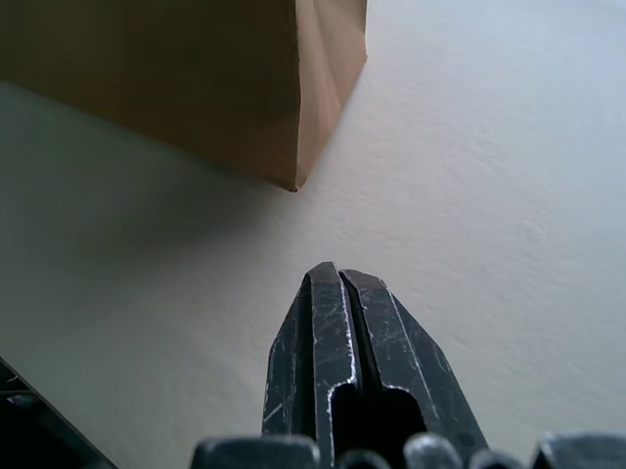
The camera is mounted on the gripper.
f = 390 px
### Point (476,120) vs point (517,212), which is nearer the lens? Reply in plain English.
Between point (476,120) and point (517,212), the one closer to the camera is point (517,212).

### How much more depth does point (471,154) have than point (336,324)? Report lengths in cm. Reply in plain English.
Seen from the camera, point (471,154) lies further off than point (336,324) by about 9.3 cm.

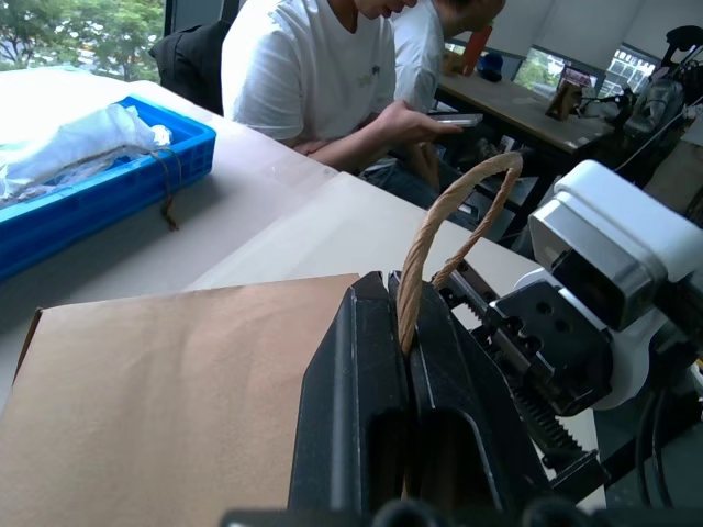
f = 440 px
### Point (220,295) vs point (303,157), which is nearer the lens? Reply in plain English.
Between point (220,295) and point (303,157), the one closer to the camera is point (220,295).

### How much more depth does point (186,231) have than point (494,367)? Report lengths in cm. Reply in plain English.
Seen from the camera, point (186,231) lies further off than point (494,367) by about 37.2 cm.

